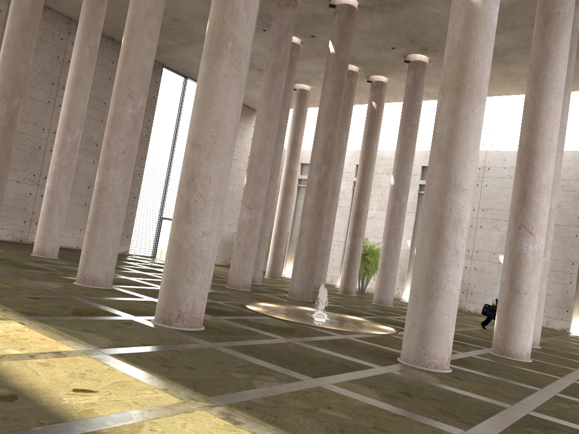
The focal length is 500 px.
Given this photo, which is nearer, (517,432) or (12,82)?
(517,432)

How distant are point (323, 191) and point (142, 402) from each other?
513 inches

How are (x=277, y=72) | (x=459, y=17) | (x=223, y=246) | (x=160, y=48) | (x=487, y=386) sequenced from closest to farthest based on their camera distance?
(x=487, y=386) → (x=459, y=17) → (x=277, y=72) → (x=160, y=48) → (x=223, y=246)

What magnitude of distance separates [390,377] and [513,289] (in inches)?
210

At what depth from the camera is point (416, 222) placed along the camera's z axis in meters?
27.4

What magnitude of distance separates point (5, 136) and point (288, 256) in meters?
20.5

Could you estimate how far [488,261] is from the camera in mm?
24570

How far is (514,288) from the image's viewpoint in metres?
11.0

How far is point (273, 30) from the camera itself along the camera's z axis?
17.4 meters

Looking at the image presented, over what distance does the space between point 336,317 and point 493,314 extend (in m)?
6.78

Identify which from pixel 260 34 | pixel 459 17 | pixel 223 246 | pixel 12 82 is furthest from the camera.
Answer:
pixel 223 246

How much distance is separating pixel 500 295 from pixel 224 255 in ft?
74.5

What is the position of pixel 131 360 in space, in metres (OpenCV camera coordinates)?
(-1.77, 1.61, 5.61)

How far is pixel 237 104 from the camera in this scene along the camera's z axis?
334 inches

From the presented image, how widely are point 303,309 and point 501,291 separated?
516 centimetres

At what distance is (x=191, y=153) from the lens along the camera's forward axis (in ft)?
27.0

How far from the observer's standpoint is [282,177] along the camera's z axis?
87.7ft

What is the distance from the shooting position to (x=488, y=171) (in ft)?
82.9

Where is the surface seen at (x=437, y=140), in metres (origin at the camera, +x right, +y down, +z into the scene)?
(2.50, -1.29, 8.46)

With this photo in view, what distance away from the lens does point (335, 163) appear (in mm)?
22913

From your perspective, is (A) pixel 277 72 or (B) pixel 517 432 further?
(A) pixel 277 72

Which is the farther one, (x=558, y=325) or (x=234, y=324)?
(x=558, y=325)

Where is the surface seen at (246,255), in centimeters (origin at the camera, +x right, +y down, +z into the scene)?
(-145, 128, 1678)
